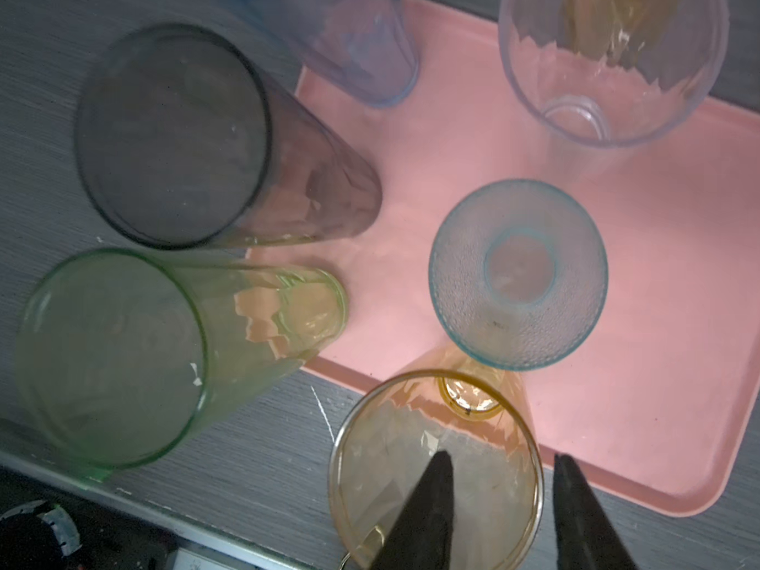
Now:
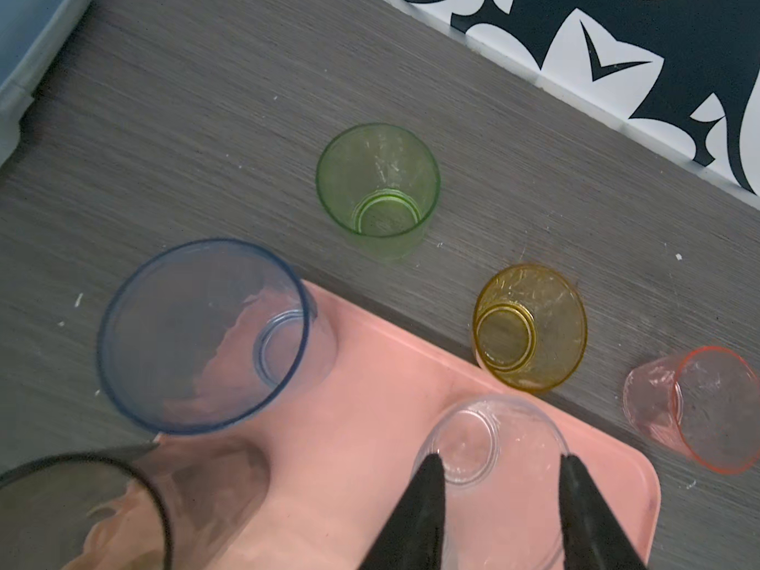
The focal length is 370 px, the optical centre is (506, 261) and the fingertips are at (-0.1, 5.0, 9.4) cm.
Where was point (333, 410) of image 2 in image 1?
[425, 122]
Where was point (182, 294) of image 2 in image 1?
out of view
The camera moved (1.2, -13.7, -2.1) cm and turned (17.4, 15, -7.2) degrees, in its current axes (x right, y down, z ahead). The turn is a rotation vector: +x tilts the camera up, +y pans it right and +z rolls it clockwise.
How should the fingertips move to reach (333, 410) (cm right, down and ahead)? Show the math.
In image 1: (425, 122)
Lens distortion: small, but non-square pixels can throw off triangulation
Estimated depth: about 29.5 cm
Right of the camera: about -13.8 cm
Down from the camera: about 11.1 cm
Offset = (right, down, depth) - fingertips = (-13.8, 11.1, 29.5) - (-0.1, 5.0, 9.4) = (-13.7, 6.1, 20.1) cm
If I closed now, would that point be between the fingertips? no
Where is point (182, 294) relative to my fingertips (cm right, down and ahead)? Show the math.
In image 1: out of view, so can't triangulate
Estimated depth: about 19.0 cm
Right of the camera = (x - centre x) * depth / focal length = (182 - 506) * 19.0 / 370 = -16.6 cm
Down from the camera = (y - centre y) * depth / focal length = (294 - 261) * 19.0 / 370 = 1.7 cm
Offset = (right, down, depth) - fingertips = (-16.6, 1.7, 19.0) - (-0.1, 5.0, 9.4) = (-16.5, -3.3, 9.6) cm
If I closed now, would that point be between the fingertips? no
